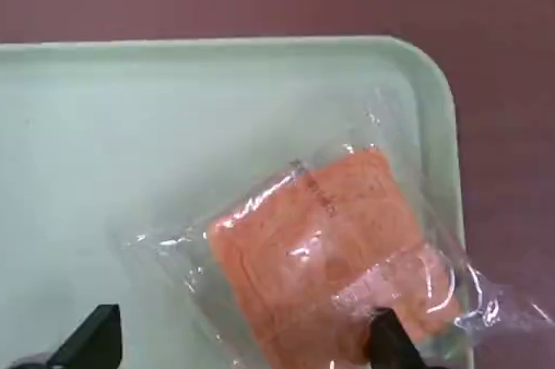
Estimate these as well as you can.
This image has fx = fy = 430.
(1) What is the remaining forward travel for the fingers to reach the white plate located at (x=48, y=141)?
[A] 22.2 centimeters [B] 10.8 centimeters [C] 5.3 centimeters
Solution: C
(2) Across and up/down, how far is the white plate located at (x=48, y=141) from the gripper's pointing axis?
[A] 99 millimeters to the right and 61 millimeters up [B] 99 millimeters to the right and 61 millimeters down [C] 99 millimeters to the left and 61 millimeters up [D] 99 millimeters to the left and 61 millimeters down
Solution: C
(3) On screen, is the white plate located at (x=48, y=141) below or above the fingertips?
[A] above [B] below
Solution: A
